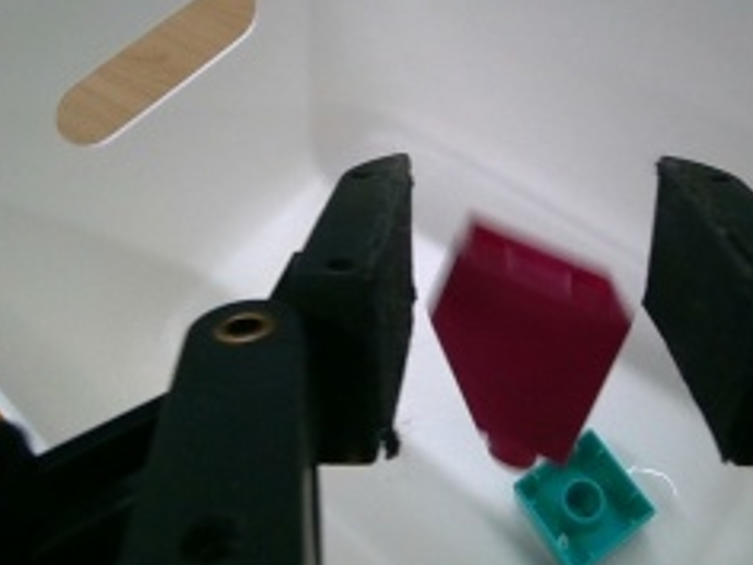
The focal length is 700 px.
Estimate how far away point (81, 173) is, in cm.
23.4
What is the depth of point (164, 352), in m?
0.276
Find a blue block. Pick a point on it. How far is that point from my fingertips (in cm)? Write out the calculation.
Where the fingertips would meet: pixel (531, 231), depth ≈ 11.2 cm
Blue block: pixel (585, 502), depth ≈ 22.0 cm
Forward = object depth - fingertip depth = 22.0 - 11.2 = 10.8 cm
Right of the fingertips ≈ 2.6 cm
Down from the fingertips ≈ 9.3 cm
Total distance = √(forward² + right² + down²) = √(10.8² + 2.6² + 9.3²) = 14.5 cm
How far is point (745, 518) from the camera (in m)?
0.229
